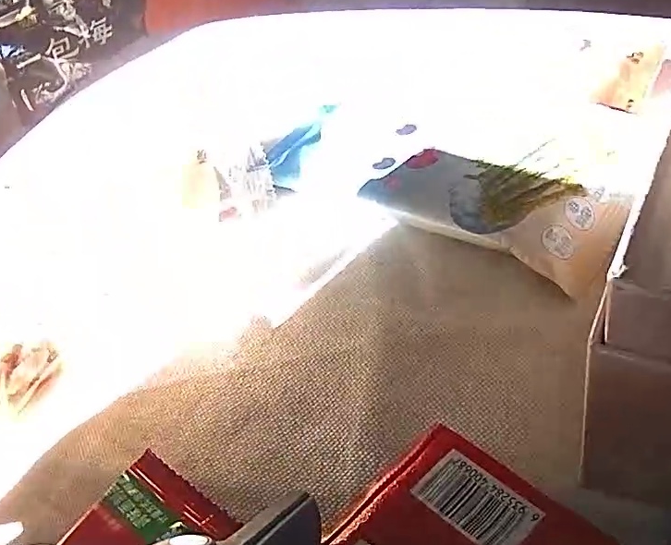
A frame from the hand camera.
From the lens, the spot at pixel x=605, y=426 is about 0.130 meters away.
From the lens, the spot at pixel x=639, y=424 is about 0.124 meters away.
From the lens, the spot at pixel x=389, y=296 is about 0.209 meters away.
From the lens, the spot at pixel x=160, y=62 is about 0.399 meters away.
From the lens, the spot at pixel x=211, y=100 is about 0.342 meters away.
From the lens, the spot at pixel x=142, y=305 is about 0.234 meters away.
